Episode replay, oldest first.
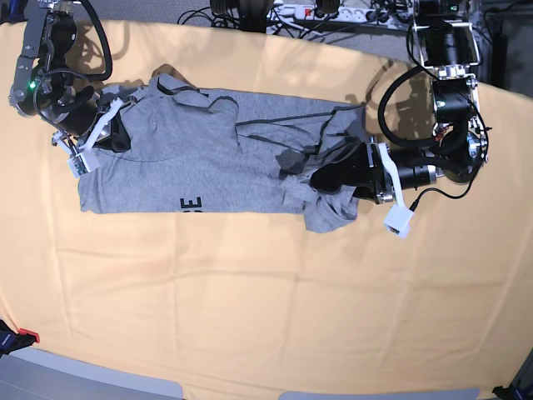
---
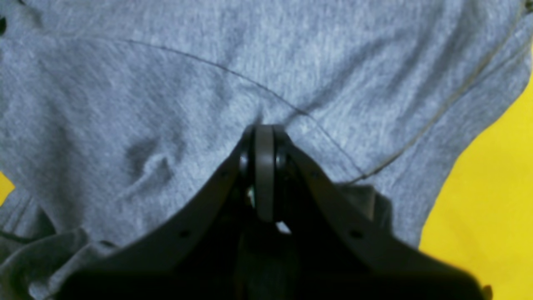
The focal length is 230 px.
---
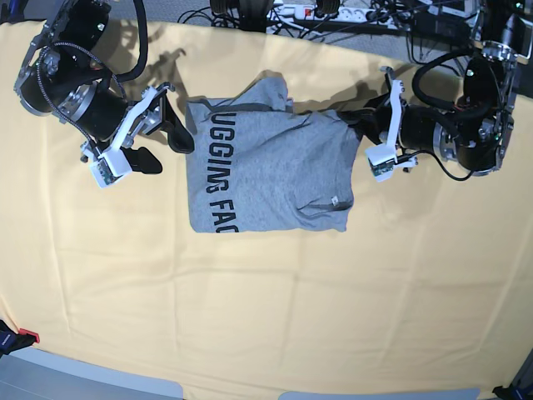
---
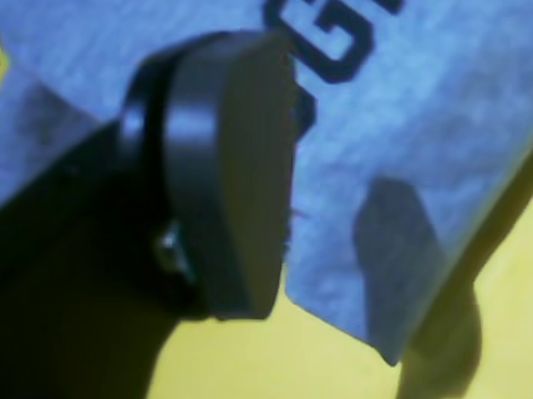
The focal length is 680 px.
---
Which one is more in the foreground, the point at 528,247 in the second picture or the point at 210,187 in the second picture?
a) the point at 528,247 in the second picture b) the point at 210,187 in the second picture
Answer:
b
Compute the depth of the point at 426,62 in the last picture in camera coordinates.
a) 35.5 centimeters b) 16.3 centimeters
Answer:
b
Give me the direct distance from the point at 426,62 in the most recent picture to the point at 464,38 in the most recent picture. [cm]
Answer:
1.1 centimeters.
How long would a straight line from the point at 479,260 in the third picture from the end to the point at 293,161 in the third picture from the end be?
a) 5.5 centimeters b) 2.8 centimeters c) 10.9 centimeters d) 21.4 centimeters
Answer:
c
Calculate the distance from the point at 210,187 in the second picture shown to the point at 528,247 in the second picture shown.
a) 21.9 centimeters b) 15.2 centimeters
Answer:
b
